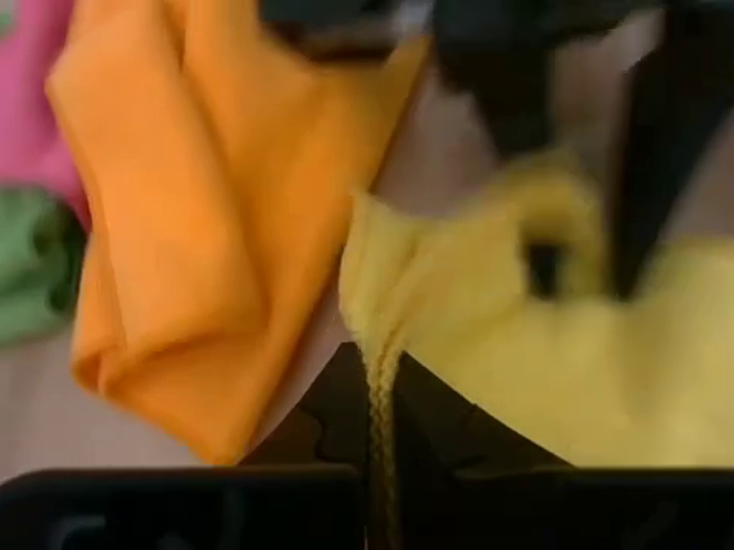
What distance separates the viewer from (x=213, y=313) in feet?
0.479

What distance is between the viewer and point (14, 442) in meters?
0.176

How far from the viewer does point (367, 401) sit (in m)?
0.079

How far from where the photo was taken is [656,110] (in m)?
0.136

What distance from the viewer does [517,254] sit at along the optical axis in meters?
0.141

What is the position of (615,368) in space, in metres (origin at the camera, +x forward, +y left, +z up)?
(0.139, -0.067, -0.026)

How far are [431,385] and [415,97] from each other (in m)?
0.139

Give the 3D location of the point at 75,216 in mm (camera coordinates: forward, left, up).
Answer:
(183, 112, 23)

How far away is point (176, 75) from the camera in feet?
0.566

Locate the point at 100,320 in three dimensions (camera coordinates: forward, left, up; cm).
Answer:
(15.7, 8.8, -1.5)

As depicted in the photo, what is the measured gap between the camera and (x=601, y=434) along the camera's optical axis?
5.34 inches

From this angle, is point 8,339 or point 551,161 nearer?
point 551,161

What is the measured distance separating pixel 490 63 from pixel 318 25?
0.043 meters

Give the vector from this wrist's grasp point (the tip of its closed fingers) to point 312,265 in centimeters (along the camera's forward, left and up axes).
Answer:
(5.5, 2.1, 2.2)

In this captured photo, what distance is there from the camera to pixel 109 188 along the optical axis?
0.165m

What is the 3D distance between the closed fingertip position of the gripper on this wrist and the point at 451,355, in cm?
3.3

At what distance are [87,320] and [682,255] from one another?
184 millimetres

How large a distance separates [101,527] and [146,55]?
18.0 centimetres

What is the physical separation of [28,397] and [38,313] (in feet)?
0.107

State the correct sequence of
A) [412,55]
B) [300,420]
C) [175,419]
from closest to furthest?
[300,420] < [175,419] < [412,55]

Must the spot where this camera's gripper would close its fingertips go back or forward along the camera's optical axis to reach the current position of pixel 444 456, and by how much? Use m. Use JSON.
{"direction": "back", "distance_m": 0.046}

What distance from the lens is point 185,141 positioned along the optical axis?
0.541 feet

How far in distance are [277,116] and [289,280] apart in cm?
6.0

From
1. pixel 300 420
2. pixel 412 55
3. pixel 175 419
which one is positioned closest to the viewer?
pixel 300 420

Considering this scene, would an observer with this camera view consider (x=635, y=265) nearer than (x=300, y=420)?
No

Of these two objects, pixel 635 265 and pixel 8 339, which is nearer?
pixel 635 265

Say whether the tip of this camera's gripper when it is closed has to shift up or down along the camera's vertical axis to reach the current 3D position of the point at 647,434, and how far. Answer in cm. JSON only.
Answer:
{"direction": "down", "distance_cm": 2.3}
